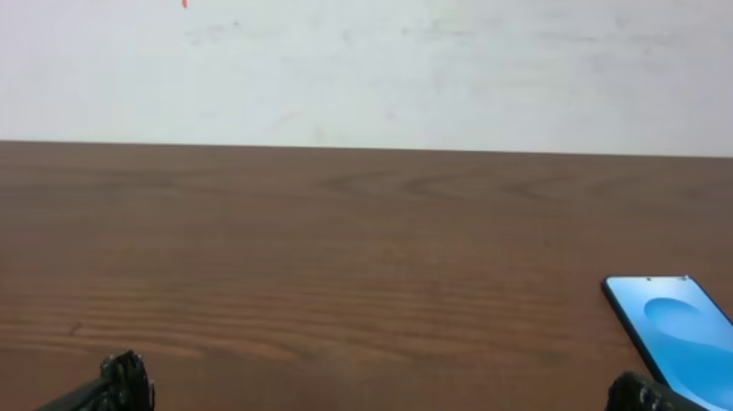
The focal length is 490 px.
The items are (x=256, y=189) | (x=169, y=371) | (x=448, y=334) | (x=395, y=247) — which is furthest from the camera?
(x=256, y=189)

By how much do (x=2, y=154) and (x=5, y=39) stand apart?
13.4 centimetres

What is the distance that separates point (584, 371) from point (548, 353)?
2.5cm

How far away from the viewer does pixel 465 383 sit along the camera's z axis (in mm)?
298

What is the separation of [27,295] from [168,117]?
11.91 inches

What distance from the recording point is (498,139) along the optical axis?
24.14 inches

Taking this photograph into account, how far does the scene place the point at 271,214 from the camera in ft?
1.570

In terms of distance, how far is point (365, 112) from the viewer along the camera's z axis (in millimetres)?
602

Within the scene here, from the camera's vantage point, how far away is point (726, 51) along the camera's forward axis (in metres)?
0.553

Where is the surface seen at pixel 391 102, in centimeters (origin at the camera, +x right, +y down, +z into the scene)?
(3.0, -12.4, 59.5)

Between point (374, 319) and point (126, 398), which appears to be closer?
point (126, 398)

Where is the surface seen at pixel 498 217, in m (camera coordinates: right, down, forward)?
(0.131, 0.012, 0.478)

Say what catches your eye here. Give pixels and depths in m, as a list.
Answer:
- white wall (376, 35): 0.558 m

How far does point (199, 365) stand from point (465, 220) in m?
0.276

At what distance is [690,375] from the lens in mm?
295

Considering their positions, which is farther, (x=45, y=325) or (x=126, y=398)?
(x=45, y=325)

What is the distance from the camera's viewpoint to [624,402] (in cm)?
8.9

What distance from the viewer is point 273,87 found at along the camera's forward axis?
0.592 metres
